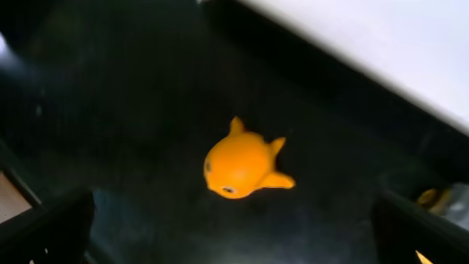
the orange toy at <243, 166> lateral side relative to the gripper: right
the orange toy at <243, 166> forward offset from the jaw tips along the approach axis (inches): 6.2
